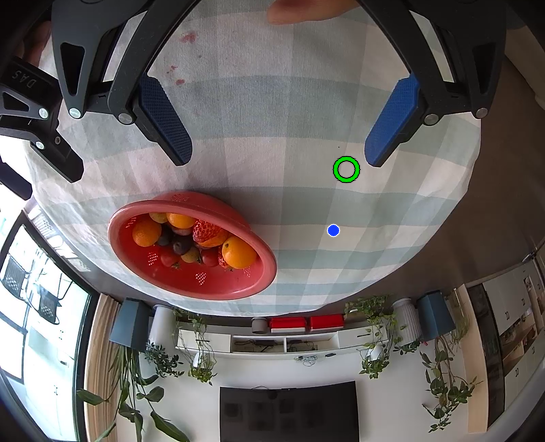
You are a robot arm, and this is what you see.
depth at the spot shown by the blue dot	278 millimetres
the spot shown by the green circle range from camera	206 millimetres
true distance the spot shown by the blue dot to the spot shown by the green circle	98 millimetres
